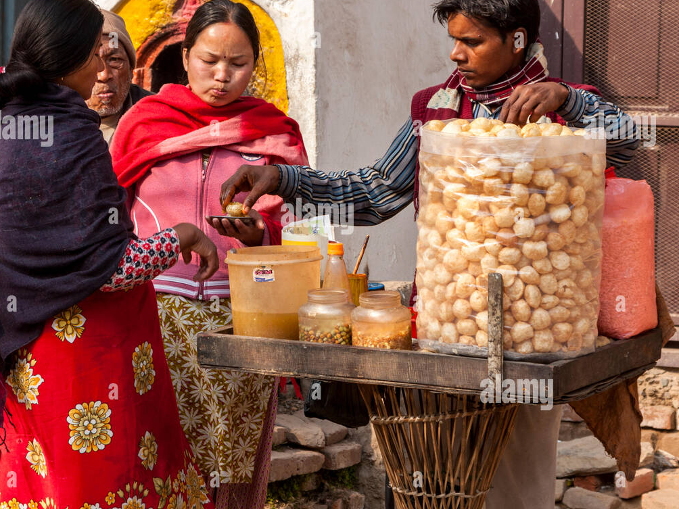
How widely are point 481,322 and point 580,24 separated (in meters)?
3.16

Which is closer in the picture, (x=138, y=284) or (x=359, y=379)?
(x=359, y=379)

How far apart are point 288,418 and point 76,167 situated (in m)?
2.30

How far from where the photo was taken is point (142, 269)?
256cm

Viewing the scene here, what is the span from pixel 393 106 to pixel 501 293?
2.80 metres

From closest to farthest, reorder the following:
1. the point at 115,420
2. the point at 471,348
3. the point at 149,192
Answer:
1. the point at 471,348
2. the point at 115,420
3. the point at 149,192

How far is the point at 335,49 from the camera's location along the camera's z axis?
421cm

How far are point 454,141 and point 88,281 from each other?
3.44ft

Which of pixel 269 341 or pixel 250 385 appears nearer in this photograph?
pixel 269 341

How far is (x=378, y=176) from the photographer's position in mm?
2871

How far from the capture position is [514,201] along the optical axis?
2.03m

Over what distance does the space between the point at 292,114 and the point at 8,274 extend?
1907 mm

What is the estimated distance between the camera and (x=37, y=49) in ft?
8.30

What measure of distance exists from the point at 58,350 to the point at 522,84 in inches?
57.6

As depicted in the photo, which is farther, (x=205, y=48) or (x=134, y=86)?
(x=134, y=86)

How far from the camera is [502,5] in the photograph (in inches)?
102

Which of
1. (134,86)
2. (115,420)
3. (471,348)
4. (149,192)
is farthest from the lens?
(134,86)

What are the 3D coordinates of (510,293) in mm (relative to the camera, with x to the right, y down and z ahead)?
(362, 82, 2041)

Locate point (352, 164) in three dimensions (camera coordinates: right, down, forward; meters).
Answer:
(0.06, -0.41, 4.38)

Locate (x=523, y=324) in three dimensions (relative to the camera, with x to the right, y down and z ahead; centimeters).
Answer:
(39, 15, 203)

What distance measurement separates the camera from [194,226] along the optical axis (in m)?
2.72

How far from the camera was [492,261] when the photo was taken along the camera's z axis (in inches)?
80.7

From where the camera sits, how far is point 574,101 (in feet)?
8.18
